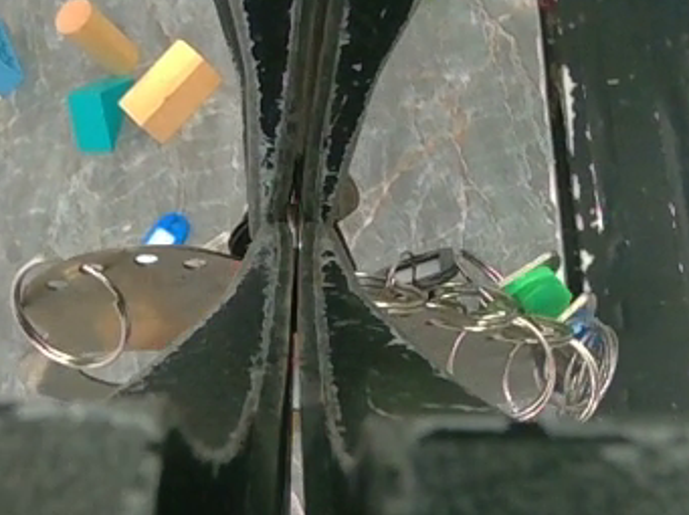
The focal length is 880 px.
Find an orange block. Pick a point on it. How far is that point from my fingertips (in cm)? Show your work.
Where the fingertips would meet: at (297, 243), depth ≈ 14.9 cm
Orange block: at (166, 95), depth ≈ 46.9 cm
Ahead = object depth - fingertip depth = 46.9 - 14.9 = 32.0 cm
Right of the fingertips ≈ -7.4 cm
Down from the fingertips ≈ -3.9 cm
Total distance = sqrt(ahead^2 + right^2 + down^2) = sqrt(32.0^2 + (-7.4)^2 + (-3.9)^2) = 33.1 cm
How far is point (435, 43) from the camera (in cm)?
44.3
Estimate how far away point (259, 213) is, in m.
0.145
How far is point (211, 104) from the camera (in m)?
0.485
